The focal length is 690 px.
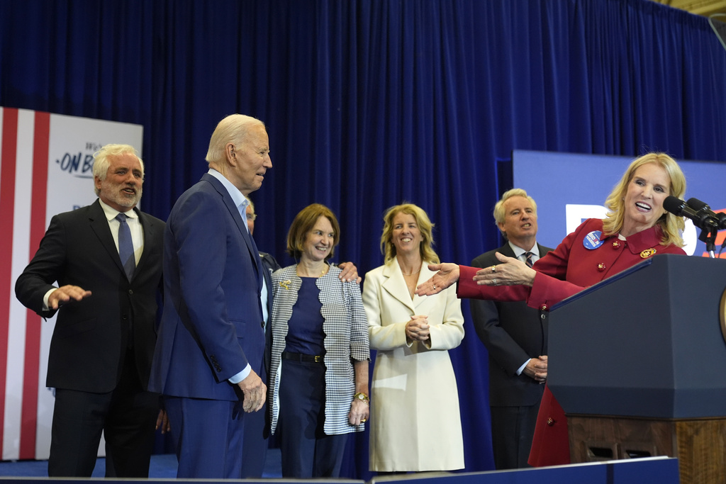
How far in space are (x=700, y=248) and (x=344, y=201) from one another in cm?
268

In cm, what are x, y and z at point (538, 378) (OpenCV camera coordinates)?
(82, 63, 321)

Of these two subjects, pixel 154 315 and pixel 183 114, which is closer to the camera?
pixel 154 315

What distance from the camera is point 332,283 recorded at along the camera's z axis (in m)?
3.22

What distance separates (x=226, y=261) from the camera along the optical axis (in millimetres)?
2117

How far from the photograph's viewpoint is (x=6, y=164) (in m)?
4.38

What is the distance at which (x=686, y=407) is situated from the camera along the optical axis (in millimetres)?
1328

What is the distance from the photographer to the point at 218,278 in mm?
2002

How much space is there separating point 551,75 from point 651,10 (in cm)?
137

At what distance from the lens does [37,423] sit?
4273mm

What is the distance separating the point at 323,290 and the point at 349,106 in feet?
8.27

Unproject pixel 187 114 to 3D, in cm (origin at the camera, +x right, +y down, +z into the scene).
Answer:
(-133, -97, 524)

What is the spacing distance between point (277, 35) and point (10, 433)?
340 cm

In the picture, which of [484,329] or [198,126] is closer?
[484,329]

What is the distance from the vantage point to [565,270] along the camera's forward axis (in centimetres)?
210

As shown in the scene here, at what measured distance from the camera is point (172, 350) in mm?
2039

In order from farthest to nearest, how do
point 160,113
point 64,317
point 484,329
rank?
point 160,113, point 484,329, point 64,317

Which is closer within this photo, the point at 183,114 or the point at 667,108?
the point at 183,114

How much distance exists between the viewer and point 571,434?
62.1 inches

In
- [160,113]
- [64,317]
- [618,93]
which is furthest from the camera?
[618,93]

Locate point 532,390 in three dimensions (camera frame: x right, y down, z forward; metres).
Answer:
(0.80, 0.71, 3.27)

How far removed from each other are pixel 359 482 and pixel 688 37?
6948 millimetres

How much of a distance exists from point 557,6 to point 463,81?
1249 mm
